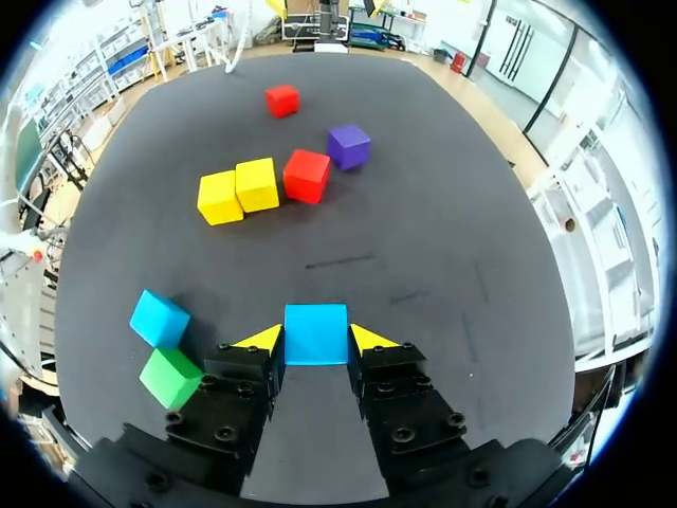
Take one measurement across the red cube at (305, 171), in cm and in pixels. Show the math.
True span: about 4.0 cm
Edges: (300, 200), (310, 152)
Apparent span = sqrt((310 - 300)^2 + (200 - 152)^2) = 49 px
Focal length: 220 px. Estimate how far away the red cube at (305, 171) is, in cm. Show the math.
Depth = focal length * true span / apparent span = 220 * 4.0 / 49 = 18.0 cm
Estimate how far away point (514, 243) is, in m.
0.185
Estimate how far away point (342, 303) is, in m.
0.153
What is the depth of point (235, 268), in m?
0.158
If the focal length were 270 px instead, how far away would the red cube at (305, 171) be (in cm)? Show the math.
Depth = focal length * true span / apparent span = 270 * 4.0 / 49 = 22.0 cm
